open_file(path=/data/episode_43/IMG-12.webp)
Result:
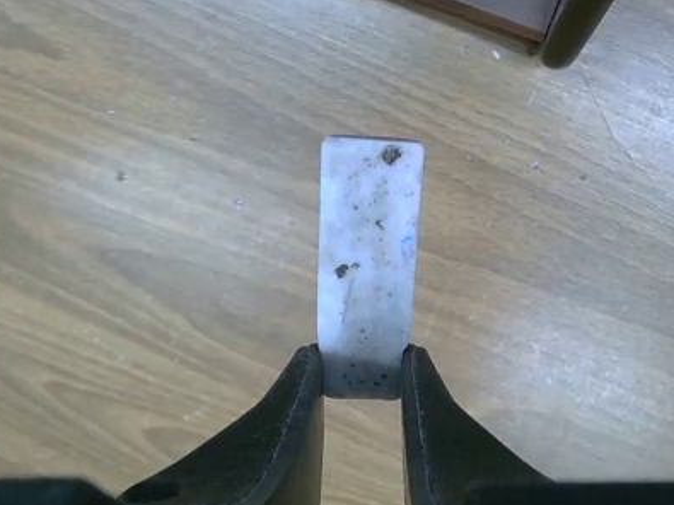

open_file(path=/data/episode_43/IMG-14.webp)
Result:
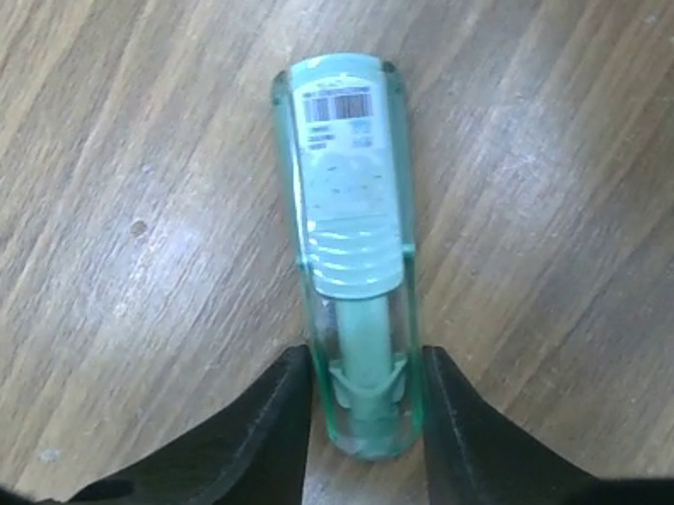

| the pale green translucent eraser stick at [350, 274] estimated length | 3.4 in. |
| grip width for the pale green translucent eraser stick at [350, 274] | 1.0 in. |
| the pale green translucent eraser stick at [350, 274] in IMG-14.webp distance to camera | 5.4 in. |
